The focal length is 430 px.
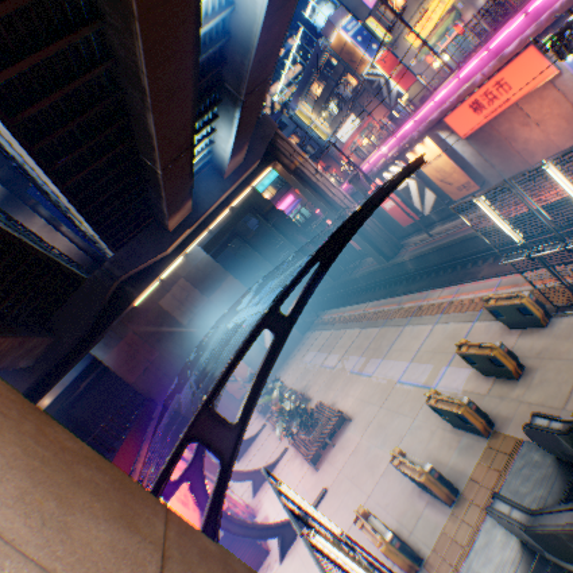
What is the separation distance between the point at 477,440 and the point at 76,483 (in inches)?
487

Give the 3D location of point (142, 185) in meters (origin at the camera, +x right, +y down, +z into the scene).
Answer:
(-7.34, -5.33, 22.92)

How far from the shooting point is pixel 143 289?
31.1 m

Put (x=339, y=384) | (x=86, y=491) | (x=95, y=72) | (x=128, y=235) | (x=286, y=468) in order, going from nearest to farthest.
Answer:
(x=86, y=491), (x=95, y=72), (x=286, y=468), (x=339, y=384), (x=128, y=235)

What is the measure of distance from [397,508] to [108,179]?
17706 millimetres

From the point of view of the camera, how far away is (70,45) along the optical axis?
1090cm

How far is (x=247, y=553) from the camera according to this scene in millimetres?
18581

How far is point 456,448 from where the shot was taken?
1304 cm

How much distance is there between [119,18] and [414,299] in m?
19.4

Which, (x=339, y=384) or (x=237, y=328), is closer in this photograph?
(x=237, y=328)

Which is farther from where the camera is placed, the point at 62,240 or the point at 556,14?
the point at 62,240

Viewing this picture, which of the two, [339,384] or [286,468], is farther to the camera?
[339,384]

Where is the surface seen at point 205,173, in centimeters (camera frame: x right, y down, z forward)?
(-572, -828, 3136)

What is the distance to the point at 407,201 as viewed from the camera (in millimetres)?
30953

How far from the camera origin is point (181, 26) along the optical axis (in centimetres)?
1132

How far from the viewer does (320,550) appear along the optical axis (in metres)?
7.10

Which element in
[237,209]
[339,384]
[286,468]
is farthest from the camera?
[237,209]

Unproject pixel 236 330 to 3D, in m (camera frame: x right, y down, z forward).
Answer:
(-1.90, 1.69, 17.95)

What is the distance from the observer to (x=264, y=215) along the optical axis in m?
47.4

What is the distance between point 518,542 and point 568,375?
14.2ft

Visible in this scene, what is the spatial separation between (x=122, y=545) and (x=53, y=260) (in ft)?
73.4

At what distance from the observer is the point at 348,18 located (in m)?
40.0

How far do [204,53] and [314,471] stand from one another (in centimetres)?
1843
